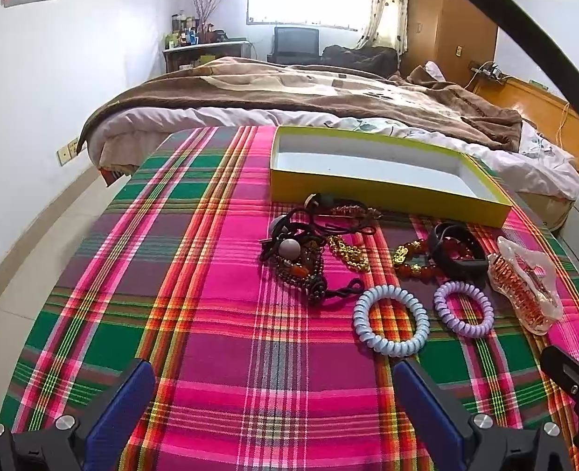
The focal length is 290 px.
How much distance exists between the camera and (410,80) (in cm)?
182.8

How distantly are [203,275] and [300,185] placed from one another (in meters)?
0.122

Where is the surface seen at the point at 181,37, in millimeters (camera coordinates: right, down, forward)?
(-950, -1903, 2075)

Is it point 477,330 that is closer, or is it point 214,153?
point 477,330

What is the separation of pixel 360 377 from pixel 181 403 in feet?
0.325

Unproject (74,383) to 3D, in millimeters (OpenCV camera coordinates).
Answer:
(-129, 84, 118)

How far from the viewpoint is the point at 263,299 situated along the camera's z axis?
7.20 inches

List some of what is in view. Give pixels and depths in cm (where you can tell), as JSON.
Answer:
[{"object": "blue coil hair tie", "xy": [391, 319]}, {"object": "purple coil tie", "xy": [463, 309]}, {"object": "yellow box", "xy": [372, 193], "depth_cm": 26.4}, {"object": "black band", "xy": [458, 249]}, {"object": "plaid cloth", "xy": [232, 417], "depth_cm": 12.0}, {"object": "brown blanket", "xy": [302, 90], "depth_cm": 100.3}]

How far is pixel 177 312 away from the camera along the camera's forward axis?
16.9cm

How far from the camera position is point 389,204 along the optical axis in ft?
0.891

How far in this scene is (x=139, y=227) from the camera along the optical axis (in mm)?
237

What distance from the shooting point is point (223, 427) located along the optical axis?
0.115 m

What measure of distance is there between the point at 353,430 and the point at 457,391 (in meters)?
0.072

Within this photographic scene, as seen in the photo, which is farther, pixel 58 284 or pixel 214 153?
pixel 214 153

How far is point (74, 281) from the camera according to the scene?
18.1 cm

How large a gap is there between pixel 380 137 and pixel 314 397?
352 mm

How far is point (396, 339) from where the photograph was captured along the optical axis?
163 mm

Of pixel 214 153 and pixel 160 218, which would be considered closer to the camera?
pixel 160 218
